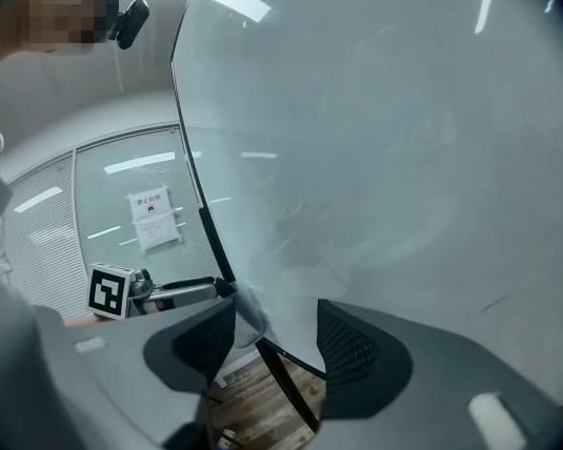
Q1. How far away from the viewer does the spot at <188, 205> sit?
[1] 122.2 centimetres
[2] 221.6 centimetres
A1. 1

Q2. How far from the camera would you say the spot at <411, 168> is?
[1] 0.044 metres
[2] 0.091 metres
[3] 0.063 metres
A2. 3

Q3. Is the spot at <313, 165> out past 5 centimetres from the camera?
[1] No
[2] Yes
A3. 2

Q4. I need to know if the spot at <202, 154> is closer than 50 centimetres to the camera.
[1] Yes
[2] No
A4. 1

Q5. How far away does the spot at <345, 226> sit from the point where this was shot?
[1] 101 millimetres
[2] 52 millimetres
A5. 1

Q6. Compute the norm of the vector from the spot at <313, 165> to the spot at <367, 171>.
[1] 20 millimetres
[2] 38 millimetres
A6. 2

